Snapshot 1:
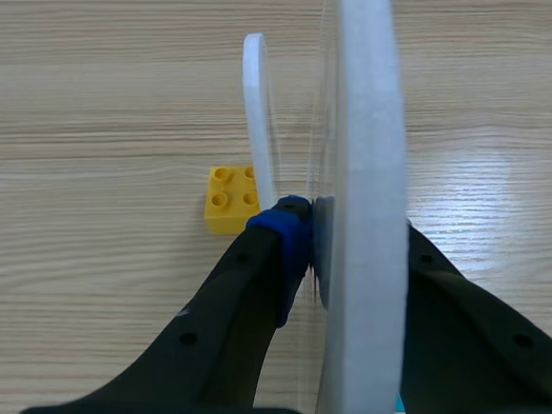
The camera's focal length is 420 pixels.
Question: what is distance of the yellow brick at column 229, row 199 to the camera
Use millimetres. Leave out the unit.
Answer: 216

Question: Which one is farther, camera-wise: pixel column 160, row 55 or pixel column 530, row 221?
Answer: pixel column 160, row 55

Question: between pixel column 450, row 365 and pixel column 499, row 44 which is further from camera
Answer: pixel column 499, row 44

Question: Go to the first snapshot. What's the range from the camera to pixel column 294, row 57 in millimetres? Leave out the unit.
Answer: 300

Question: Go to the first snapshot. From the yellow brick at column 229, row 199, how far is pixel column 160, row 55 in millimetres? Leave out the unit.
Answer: 154

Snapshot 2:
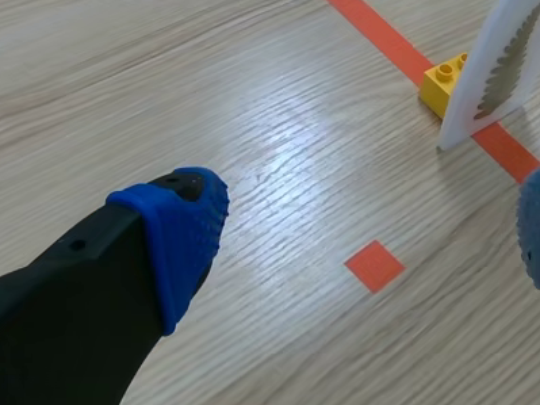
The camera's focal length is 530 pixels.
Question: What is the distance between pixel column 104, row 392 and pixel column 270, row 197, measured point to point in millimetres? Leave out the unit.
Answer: 175

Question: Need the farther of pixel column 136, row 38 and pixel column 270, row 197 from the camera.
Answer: pixel column 136, row 38

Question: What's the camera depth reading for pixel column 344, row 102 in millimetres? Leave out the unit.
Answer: 294

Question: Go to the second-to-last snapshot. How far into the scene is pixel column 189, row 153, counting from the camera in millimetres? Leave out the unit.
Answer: 259

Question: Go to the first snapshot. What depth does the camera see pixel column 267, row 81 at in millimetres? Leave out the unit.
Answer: 286

